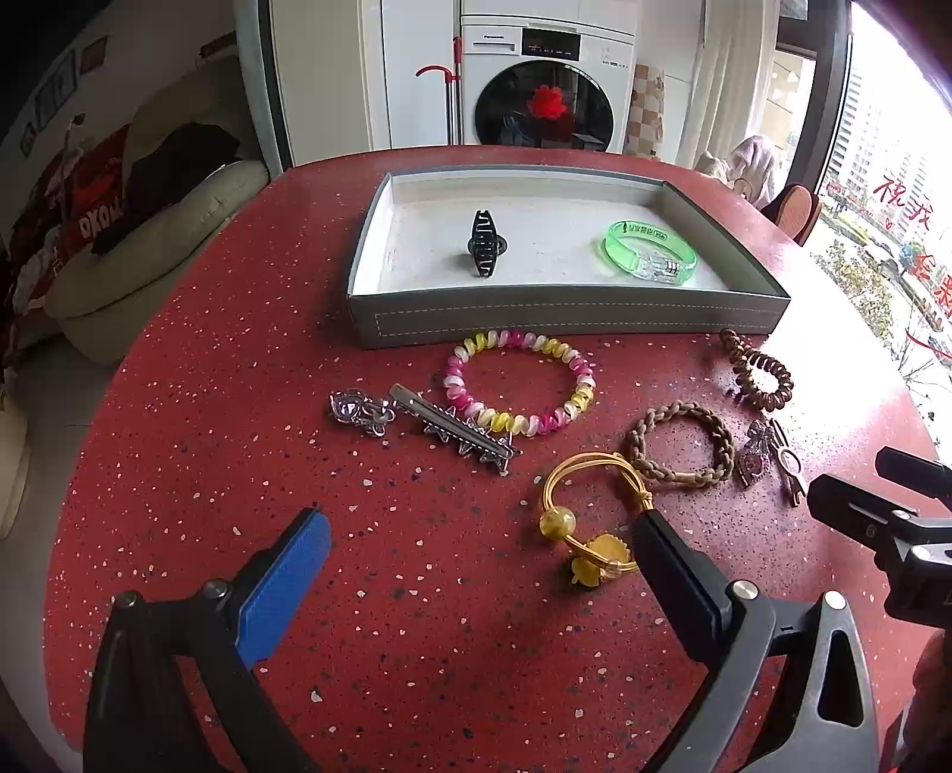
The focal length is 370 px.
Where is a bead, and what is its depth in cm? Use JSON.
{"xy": [557, 521], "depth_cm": 12.7}
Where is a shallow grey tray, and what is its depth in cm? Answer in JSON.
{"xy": [408, 221], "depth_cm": 28.4}
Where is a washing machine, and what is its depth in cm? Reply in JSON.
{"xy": [523, 95], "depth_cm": 90.4}
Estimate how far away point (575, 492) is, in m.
0.145
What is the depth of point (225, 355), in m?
0.197
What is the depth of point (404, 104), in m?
0.944
